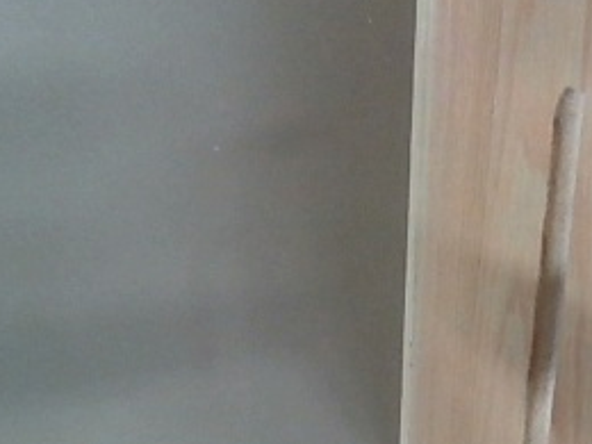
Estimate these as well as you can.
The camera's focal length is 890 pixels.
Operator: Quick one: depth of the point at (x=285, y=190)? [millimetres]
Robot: 368 millimeters.
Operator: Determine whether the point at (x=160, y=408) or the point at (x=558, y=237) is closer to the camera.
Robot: The point at (x=558, y=237).
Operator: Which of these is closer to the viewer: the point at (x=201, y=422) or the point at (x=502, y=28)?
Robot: The point at (x=502, y=28).
